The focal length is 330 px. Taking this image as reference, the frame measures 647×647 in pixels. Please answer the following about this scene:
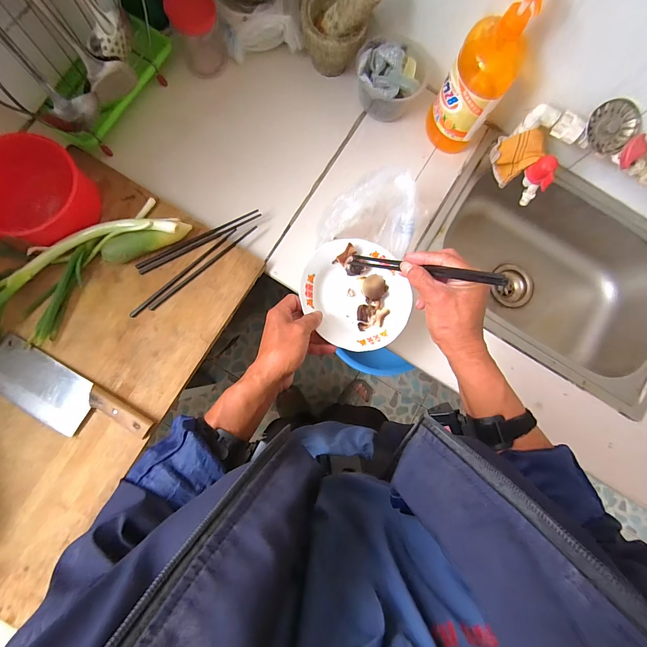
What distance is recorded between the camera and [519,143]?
600 mm

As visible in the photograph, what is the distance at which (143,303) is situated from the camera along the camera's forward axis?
0.576 metres

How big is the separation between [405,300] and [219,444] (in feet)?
1.094

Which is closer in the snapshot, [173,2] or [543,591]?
[543,591]

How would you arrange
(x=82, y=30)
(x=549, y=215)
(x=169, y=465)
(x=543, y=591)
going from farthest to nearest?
(x=549, y=215) → (x=82, y=30) → (x=169, y=465) → (x=543, y=591)

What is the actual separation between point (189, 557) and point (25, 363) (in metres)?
0.580

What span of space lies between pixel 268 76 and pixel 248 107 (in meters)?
0.076

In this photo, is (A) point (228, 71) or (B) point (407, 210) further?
(A) point (228, 71)

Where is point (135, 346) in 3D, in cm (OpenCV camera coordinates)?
(-32.6, 4.0, 56.3)

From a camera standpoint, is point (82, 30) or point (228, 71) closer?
point (82, 30)

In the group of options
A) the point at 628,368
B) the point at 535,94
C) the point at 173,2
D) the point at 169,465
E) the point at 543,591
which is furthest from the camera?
the point at 628,368

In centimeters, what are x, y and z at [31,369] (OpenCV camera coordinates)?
(-49.0, 7.7, 54.5)

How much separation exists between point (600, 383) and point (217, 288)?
2.474ft

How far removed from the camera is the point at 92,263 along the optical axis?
0.559 meters

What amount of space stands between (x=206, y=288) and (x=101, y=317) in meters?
0.184

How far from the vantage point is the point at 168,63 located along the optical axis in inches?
24.98

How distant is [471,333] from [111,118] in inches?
27.81

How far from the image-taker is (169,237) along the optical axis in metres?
0.573

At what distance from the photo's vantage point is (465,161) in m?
0.674

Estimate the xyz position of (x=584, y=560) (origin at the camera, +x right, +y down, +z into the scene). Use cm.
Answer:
(11.5, 10.4, 14.3)

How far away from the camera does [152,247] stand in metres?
0.569

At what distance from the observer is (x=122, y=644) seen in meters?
0.132

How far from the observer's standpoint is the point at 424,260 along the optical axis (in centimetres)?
38.3
